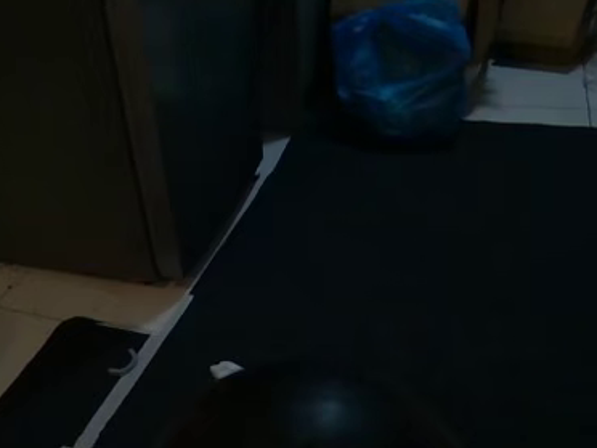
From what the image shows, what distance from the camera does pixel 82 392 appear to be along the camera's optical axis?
97.1 cm

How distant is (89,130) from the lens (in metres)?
1.013

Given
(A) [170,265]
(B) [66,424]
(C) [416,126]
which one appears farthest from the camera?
(C) [416,126]

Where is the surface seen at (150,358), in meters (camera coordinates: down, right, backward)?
(0.218, -0.243, -1.024)

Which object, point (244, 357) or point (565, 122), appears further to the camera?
point (565, 122)

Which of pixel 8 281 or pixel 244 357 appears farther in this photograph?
pixel 8 281

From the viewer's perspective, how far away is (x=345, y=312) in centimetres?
109.6

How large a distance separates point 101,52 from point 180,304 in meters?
0.445

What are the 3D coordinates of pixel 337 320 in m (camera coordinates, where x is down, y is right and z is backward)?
(0.160, 0.063, -1.082)

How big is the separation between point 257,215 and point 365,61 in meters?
0.462

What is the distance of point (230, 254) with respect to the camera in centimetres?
125.0

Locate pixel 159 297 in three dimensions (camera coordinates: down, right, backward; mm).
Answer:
(133, -253, -1151)

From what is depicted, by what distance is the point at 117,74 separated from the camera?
950mm

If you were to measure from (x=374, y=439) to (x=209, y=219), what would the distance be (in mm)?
1125

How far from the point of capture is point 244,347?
1037mm

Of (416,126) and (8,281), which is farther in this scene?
(416,126)

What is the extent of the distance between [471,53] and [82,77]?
906mm

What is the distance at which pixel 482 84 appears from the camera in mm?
1812

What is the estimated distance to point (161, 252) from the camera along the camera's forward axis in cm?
111.9

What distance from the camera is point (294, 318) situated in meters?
1.090

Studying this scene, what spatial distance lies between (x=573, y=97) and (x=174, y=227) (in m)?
1.117

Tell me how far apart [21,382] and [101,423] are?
0.582 ft

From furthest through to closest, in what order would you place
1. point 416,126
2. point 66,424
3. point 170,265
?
point 416,126 → point 170,265 → point 66,424
